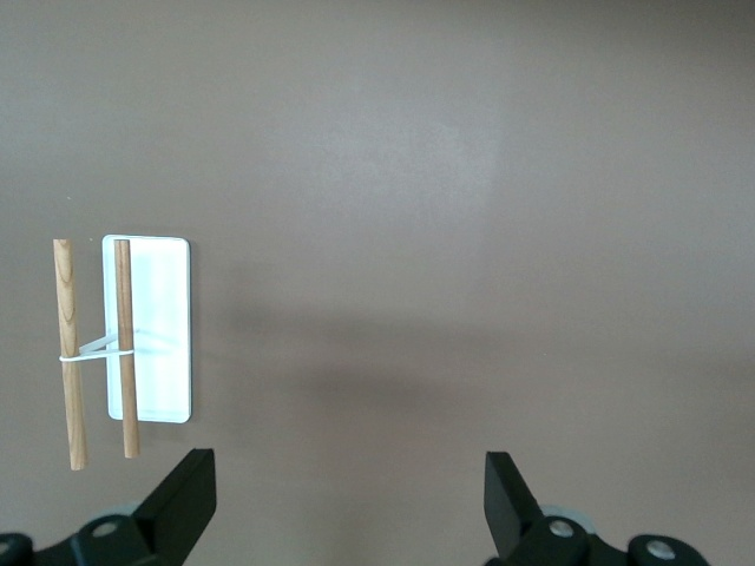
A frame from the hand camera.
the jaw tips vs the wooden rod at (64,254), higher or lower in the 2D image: lower
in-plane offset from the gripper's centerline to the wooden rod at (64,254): 27.3 centimetres to the left; 7.1 centimetres up
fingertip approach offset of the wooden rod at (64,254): 24.7 centimetres
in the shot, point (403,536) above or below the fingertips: below
